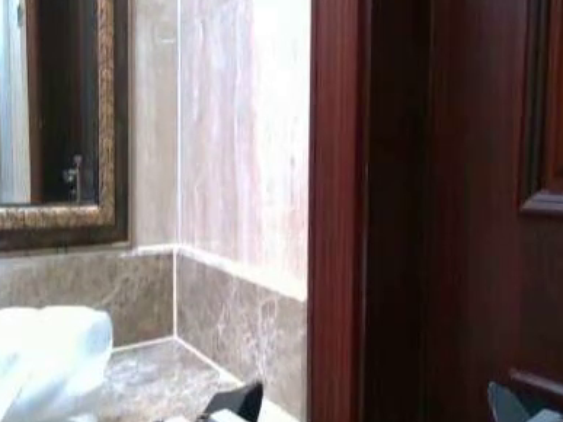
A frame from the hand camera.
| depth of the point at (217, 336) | 28.4 inches |
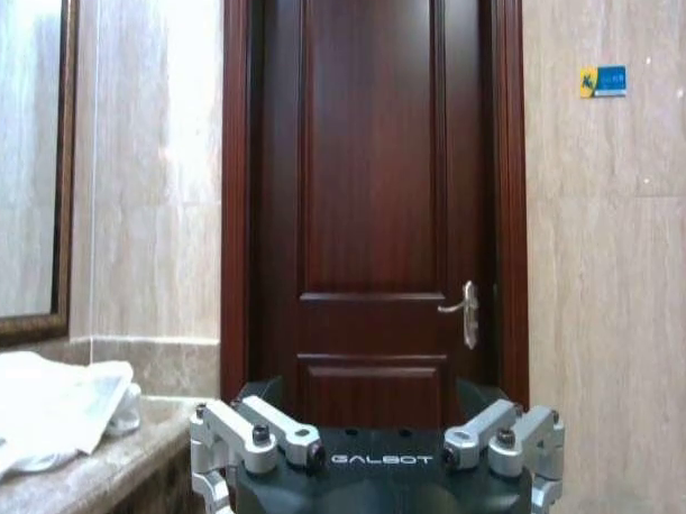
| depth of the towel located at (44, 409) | 26.2 inches |
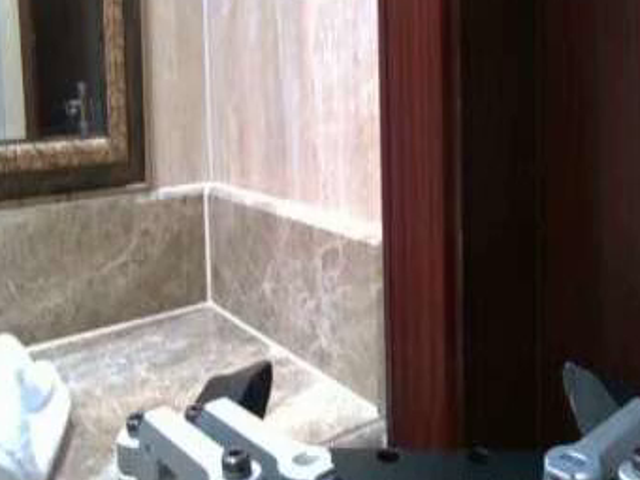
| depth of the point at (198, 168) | 33.0 inches |
